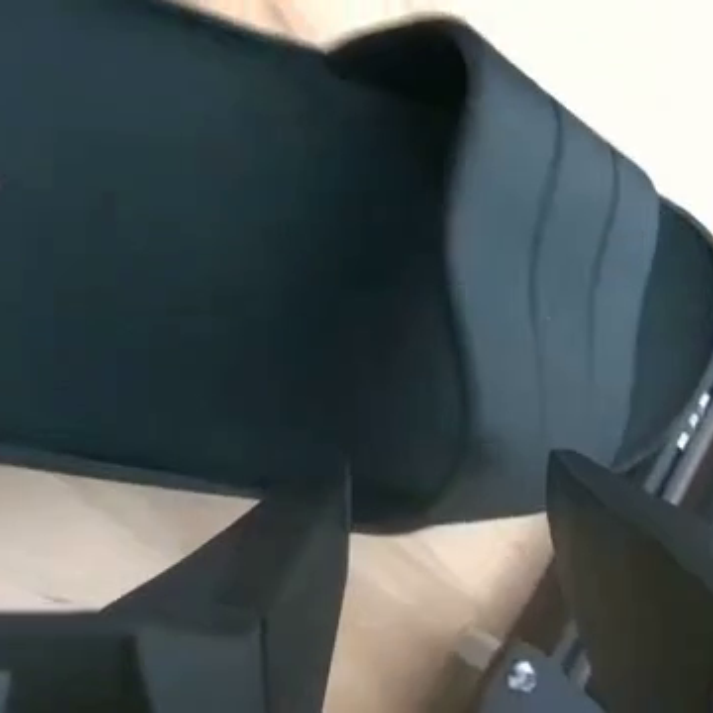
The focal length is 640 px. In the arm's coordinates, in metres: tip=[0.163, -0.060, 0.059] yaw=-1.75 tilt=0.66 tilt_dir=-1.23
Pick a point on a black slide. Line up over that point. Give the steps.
Black slide: at (179, 250)
Where the gripper would land: (298, 423)
Gap right in the image ≈ -0.029 m
Gap up in the image ≈ 0.042 m
Image right, in the arm's axes = (cos(yaw), sin(yaw)) = (cos(-1.75), sin(-1.75)) = (-0.178, -0.984)
Image up, in the arm's axes = (-sin(yaw), cos(yaw)) = (0.984, -0.178)
Move = gap right × image right + gap up × image up = -0.029 × (-0.178, -0.984) + 0.042 × (0.984, -0.178) = (0.046, 0.021) m
Target = tip + move = (0.163, -0.060) + (0.046, 0.021) = (0.209, -0.039) m
Length of the move = √(0.046² + 0.021²) = 0.051 m
Lined up to begin with (within 0.02 m)? 0.051 ≥ 0.02, so no
